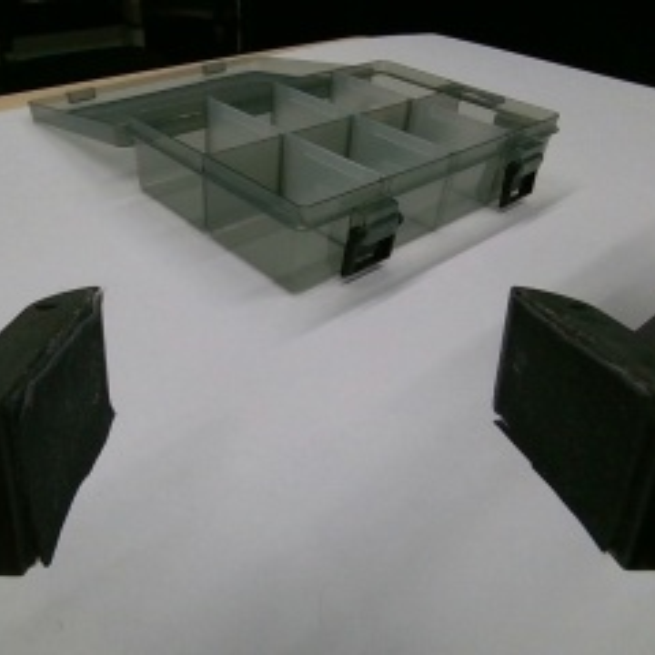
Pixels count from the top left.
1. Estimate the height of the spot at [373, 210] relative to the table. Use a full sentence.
Measured up from the table, the spot at [373, 210] is at 1.3 inches.
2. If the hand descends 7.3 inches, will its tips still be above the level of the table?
No
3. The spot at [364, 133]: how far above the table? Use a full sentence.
Relative to the table, the height of the spot at [364, 133] is 1.4 inches.
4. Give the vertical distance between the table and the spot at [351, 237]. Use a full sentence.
The spot at [351, 237] is 1.0 inches above the table.
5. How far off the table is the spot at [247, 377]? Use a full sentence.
Relative to the table, the height of the spot at [247, 377] is 0.0 inches.
